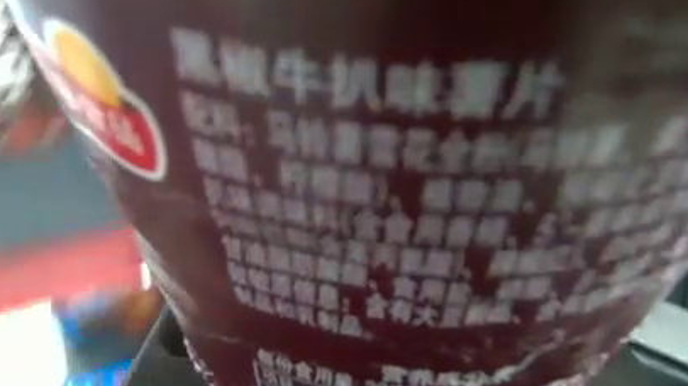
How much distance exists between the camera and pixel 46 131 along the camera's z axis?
35.1 centimetres

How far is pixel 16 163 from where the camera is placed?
13.86 inches

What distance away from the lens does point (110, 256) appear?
0.336 meters

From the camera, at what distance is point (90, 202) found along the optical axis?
1.121 ft

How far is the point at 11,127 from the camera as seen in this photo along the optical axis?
339 millimetres

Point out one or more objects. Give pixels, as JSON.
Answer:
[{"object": "can", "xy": [407, 166]}]

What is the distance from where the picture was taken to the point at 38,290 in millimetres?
323
